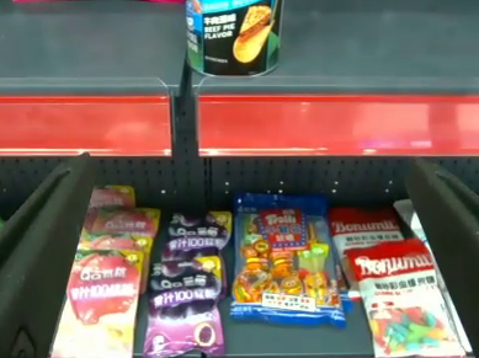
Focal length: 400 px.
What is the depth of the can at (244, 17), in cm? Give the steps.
Actual span ≈ 6.0 cm
Edge pixels: (186, 17), (281, 17)
Apparent span = 281 − 186 = 95 px
Distance = focal length × actual span ÷ apparent span = 400 × 6.0 ÷ 95 = 25.3 cm
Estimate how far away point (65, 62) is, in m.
0.285
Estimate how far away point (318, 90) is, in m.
0.253
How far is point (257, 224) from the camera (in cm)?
65.8
